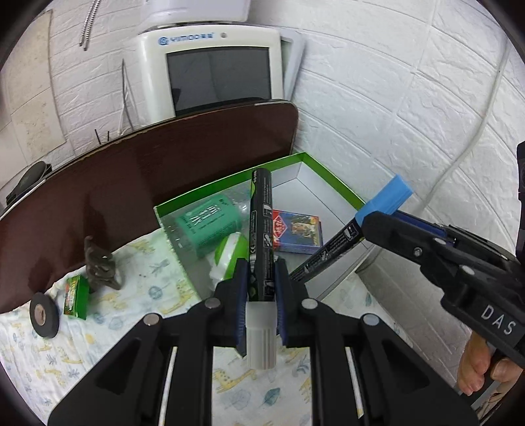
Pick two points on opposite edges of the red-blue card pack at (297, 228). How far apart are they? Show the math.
Actual size ≈ 5.9 cm
Edges: (295, 253), (299, 213)
Apparent size = √((299 - 295)² + (253 - 213)²) = 40 px
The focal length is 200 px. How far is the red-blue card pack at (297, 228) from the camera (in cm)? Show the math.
Distance from the camera = focal length × actual size / apparent size = 200 × 5.9 / 40 = 29.5 cm
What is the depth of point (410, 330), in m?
0.283
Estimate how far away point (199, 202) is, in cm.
27.1
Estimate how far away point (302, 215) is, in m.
0.293
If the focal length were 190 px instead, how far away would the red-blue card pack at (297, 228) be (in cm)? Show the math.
Distance from the camera = focal length × actual size / apparent size = 190 × 5.9 / 40 = 28.0 cm
